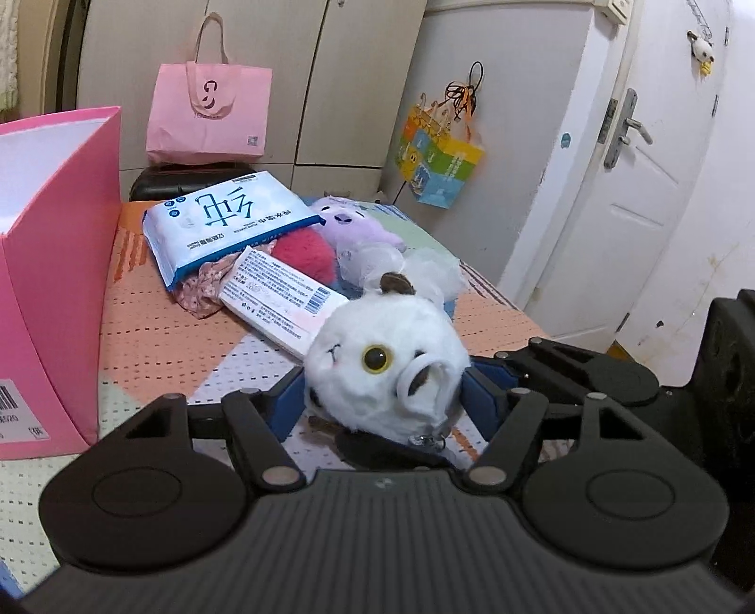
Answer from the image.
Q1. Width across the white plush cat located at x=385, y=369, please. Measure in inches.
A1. 2.4 in.

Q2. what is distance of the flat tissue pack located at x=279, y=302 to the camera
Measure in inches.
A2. 7.7 in.

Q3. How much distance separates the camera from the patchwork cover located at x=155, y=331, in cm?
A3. 18.3 cm.

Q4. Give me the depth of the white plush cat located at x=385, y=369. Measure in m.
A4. 0.131 m.

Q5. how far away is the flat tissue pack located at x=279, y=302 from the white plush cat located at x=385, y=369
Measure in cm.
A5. 9.1 cm.

